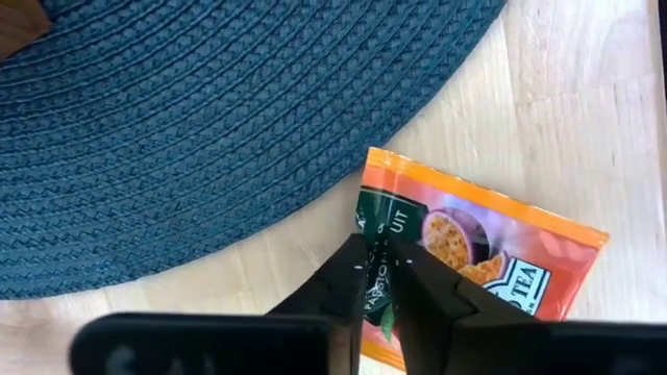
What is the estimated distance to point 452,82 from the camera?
98 mm

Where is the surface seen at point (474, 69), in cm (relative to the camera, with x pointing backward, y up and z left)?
(-9.7, 3.5, -4.0)

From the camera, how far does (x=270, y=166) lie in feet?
0.336

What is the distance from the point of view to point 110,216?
0.343 feet

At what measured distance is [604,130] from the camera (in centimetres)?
9.9

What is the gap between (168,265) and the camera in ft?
0.353

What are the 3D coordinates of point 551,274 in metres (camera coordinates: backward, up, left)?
(-0.102, -0.026, -0.066)

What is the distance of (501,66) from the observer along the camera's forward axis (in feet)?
0.316

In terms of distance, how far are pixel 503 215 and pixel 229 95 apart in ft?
0.292

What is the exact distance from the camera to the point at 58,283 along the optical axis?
108 mm

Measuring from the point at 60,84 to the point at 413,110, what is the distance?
0.103 meters

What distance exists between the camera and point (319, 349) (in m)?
0.035

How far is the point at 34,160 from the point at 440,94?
0.406ft

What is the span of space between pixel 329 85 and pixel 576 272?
3.68 inches
